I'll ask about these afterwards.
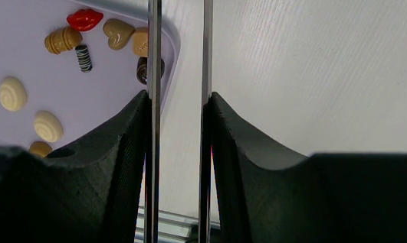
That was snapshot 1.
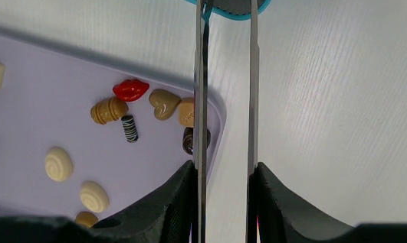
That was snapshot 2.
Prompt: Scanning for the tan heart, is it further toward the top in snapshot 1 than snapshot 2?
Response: yes

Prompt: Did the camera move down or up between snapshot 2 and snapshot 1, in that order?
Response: down

